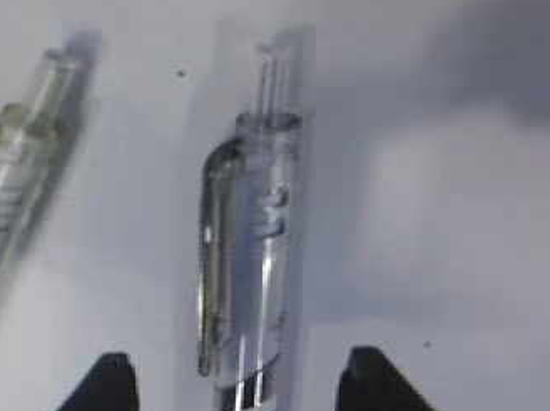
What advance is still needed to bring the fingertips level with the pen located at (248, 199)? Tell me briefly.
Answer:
Still 0.022 m.
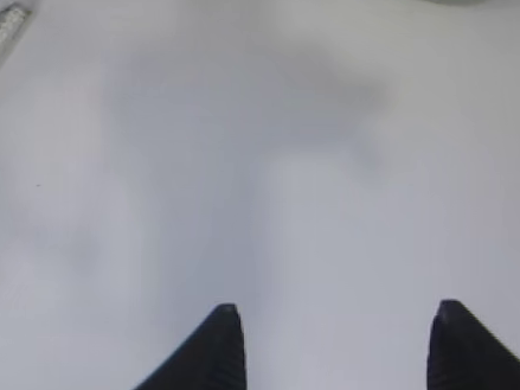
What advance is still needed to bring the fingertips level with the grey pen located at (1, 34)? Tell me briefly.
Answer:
Still 0.269 m.
